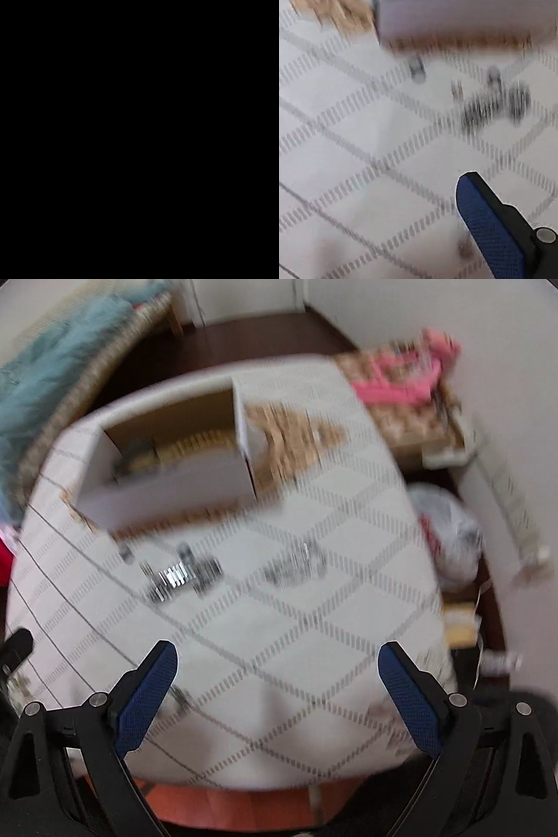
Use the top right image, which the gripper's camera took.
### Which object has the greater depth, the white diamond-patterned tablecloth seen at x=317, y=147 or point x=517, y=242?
the white diamond-patterned tablecloth seen at x=317, y=147

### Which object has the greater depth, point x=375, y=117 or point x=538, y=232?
point x=375, y=117

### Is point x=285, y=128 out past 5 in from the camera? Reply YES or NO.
YES

